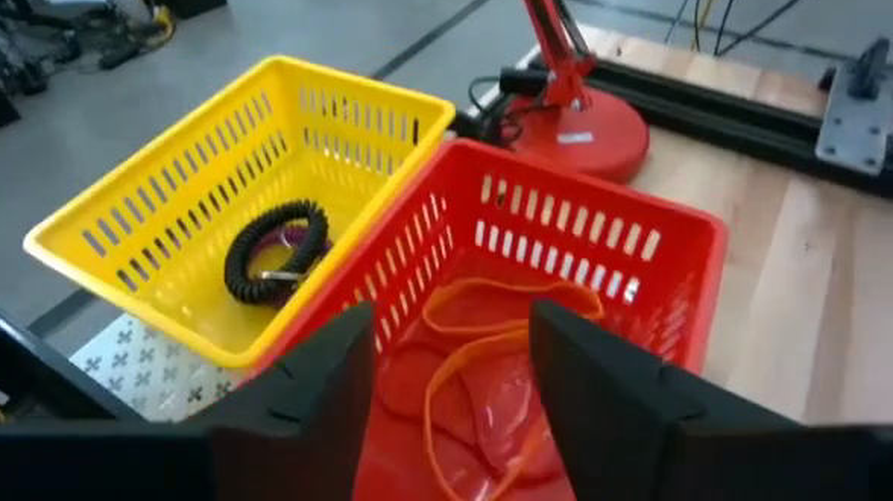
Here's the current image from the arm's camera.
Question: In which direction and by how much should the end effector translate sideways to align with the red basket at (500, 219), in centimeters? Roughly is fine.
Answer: Right: 3 cm.

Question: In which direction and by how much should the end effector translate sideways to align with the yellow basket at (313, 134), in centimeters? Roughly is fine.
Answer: Left: 7 cm.

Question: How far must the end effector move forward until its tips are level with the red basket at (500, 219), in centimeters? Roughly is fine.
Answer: 11 cm.

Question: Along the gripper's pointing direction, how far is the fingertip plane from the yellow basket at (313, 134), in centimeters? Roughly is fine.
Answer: 19 cm.

